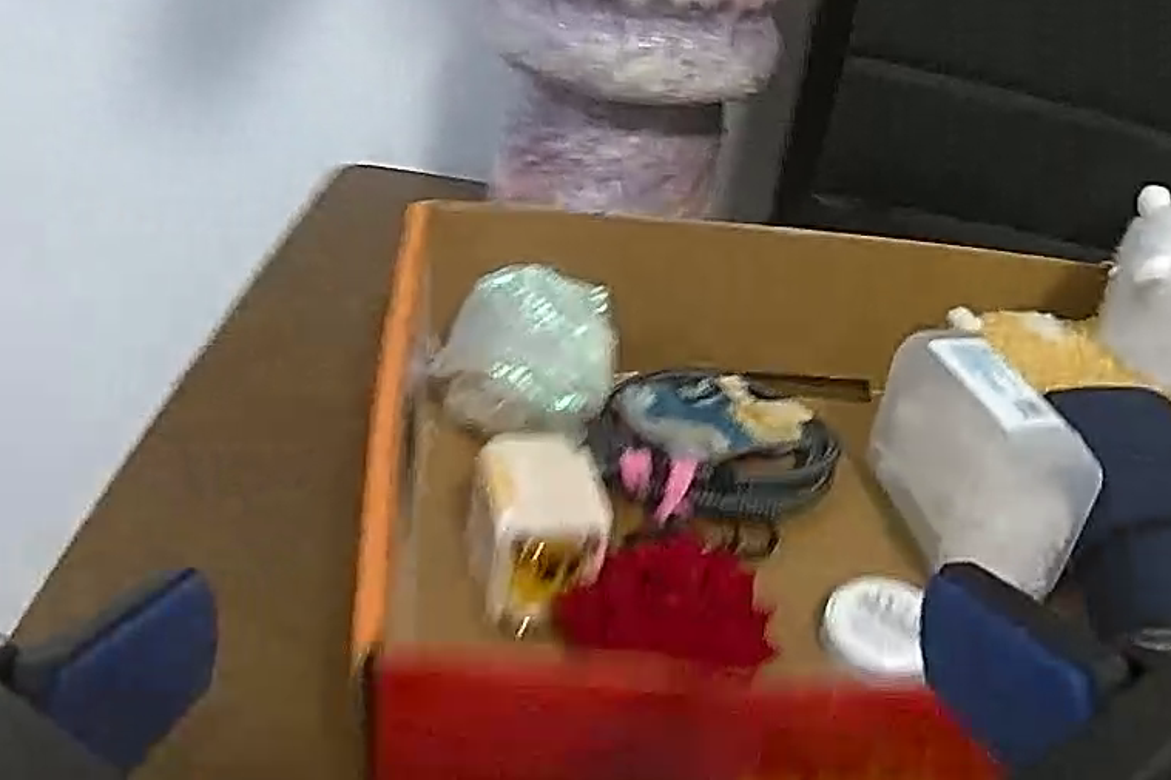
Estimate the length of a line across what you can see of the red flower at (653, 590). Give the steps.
Physical size ≈ 5.1 cm
Edge pixels: (584, 580), (770, 608)
Size in the image = √((770 - 584)² + (608 - 580)²) = 188 px
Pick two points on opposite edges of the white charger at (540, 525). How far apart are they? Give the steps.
Physical size ≈ 5.7 cm
Edge pixels: (540, 433), (540, 626)
Size in the image = 626 - 433 = 193 px
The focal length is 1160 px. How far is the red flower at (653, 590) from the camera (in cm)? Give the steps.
Distance = focal length × physical size / size in the image = 1160 × 5.1 / 188 = 31.5 cm
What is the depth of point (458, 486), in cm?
37.6
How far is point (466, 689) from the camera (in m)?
0.223
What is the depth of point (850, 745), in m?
0.241
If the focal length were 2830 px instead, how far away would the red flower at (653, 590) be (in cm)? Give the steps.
Distance = focal length × physical size / size in the image = 2830 × 5.1 / 188 = 76.8 cm
